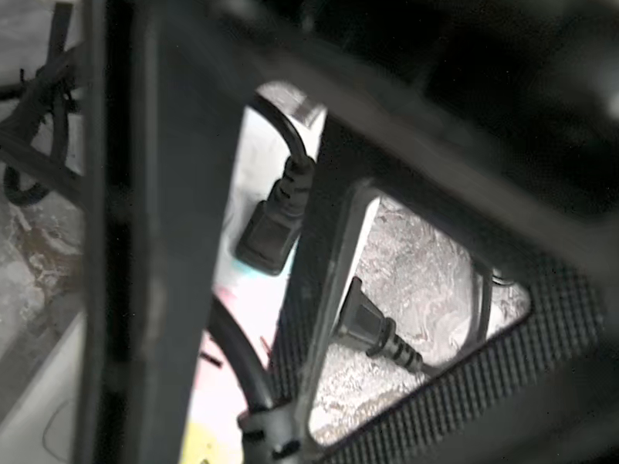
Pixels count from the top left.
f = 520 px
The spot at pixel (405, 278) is 0.0 in above the table.
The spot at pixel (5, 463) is 1.2 in above the table.
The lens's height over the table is 7.4 in.
